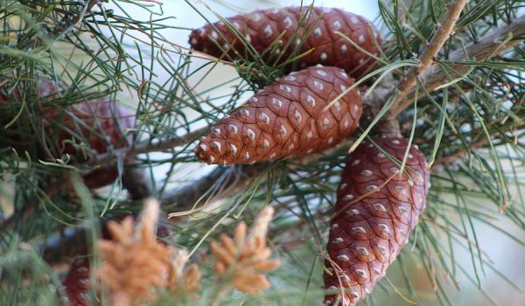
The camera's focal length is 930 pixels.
Query: how far away is the dried pine cone at (x=291, y=40) from the spot at pixel (x=23, y=123)
In centimeters, please.
Result: approx. 13.7 cm
Query: Quick one: depth of the dried pine cone at (x=291, y=40) in centimeters?
Result: approx. 42.4 cm
Query: What depth would a depth sensor at the camera report for the spot at pixel (x=23, y=123) in centimeters?
Result: approx. 45.2 cm
Query: what is distance of the spot at pixel (x=392, y=146) to the camera
In centimeters, please.
Result: approx. 43.2 cm
Query: Tell me the distance between the spot at pixel (x=385, y=163) and the spot at pixel (x=53, y=142). In centimeters, please.
Result: approx. 16.6 cm
Query: Depth estimate for the spot at pixel (x=53, y=142), please. In centimeters, please.
Result: approx. 46.6 cm
